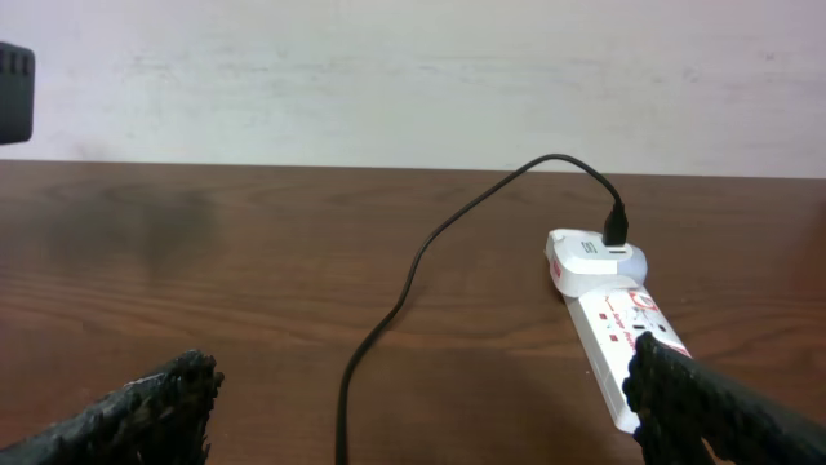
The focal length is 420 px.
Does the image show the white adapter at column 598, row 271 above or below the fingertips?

Above

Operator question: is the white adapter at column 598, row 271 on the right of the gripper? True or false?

True

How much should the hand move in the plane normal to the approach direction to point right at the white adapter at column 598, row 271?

14.6 centimetres right, 9.3 centimetres down

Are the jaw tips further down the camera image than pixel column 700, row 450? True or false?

False

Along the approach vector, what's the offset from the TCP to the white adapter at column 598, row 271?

21.2 centimetres

